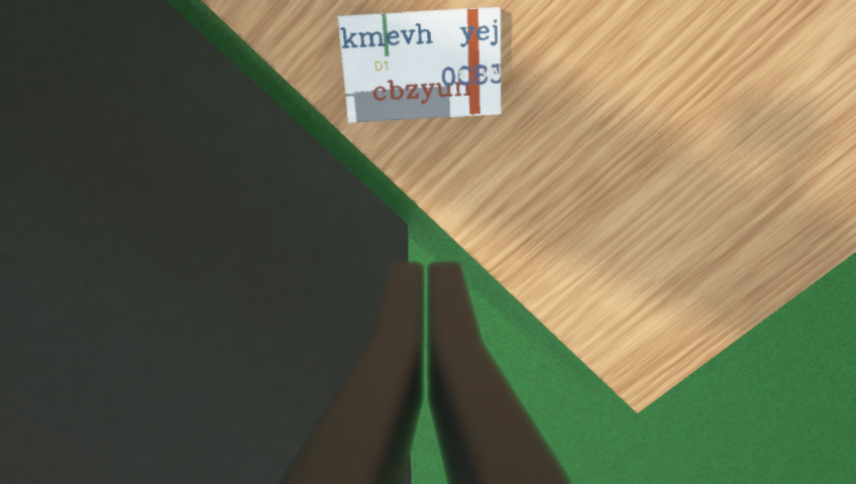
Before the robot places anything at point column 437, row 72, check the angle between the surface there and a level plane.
0°
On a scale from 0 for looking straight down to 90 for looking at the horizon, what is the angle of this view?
22°
